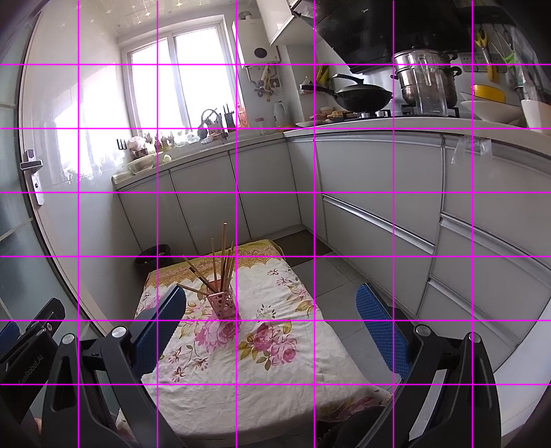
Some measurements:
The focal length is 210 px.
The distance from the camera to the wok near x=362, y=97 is eighty-one centimetres.
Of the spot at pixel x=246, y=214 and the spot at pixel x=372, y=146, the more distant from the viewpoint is the spot at pixel x=246, y=214.
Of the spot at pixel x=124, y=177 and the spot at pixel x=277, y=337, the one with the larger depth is the spot at pixel x=124, y=177.
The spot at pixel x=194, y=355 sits forty-eight centimetres from the camera.
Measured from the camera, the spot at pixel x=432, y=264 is fifty-three centimetres away.
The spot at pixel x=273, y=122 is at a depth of one hundred seventy-six centimetres.
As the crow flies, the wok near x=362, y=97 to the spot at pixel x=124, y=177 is one hundred fifty-six centimetres.
